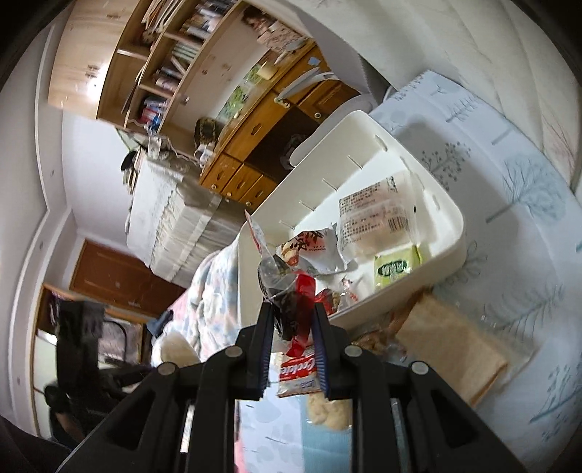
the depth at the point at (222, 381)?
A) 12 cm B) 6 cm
B
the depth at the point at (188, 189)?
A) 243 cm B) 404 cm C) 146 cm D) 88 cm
C
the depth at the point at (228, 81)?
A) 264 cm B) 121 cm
B
